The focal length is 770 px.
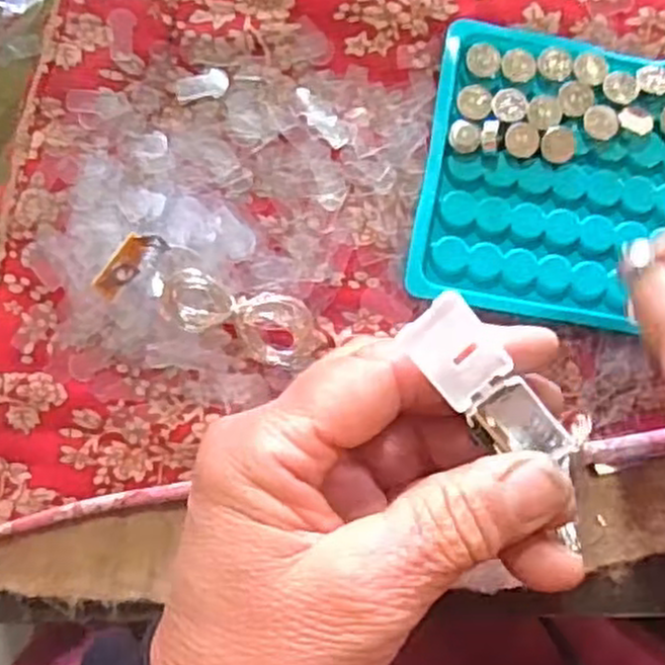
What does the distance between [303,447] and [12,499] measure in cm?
11.3

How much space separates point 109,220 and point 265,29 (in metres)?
0.084

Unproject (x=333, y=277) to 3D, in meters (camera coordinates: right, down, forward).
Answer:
(0.000, -0.018, 0.261)

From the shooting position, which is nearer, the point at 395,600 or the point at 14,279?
the point at 395,600

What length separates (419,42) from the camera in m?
0.268

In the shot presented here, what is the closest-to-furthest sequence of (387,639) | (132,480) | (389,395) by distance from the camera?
(387,639) < (389,395) < (132,480)

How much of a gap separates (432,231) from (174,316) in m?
0.090

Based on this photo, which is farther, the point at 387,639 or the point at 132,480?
the point at 132,480

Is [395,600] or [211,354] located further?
[211,354]

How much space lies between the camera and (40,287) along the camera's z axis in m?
0.252

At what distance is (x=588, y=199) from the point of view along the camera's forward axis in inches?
10.63

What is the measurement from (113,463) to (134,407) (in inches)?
0.77

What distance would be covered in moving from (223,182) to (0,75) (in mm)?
90

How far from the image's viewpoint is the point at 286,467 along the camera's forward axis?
193mm

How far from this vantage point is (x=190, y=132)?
10.33 inches

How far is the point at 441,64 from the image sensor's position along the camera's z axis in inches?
10.58

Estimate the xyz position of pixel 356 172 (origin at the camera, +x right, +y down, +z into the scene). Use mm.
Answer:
(7, -54, 264)

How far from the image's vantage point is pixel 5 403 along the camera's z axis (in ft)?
0.809

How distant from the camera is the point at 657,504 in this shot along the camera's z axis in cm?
26.7

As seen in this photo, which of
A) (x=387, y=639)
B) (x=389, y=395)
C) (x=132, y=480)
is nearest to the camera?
(x=387, y=639)

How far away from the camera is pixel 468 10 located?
272 mm

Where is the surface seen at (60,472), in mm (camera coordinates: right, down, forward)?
(-90, 46, 247)

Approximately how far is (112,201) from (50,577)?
12.6 centimetres
